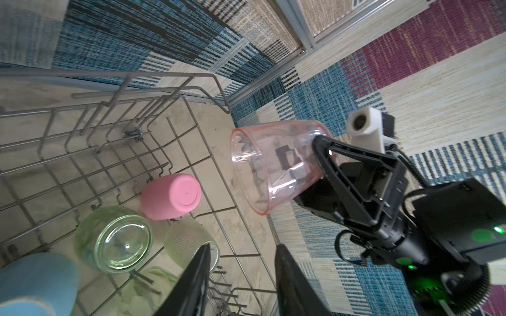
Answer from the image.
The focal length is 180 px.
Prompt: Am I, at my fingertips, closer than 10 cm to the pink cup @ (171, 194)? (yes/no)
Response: no

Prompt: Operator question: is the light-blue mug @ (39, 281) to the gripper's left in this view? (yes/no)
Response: yes

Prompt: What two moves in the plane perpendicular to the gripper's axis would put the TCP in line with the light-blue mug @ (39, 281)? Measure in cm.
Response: It's 18 cm left and 8 cm down in the gripper's frame.

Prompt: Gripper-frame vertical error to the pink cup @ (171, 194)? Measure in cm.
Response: For the arm to point straight at the pink cup @ (171, 194), its up/down shift in the end effector's frame is 9 cm down.

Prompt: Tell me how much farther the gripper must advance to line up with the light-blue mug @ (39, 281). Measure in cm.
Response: Around 3 cm forward.

